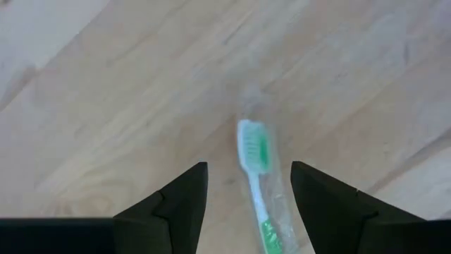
What distance is the toothbrush from the camera at (centimetres)? No need to be exact.
Approximately 15cm
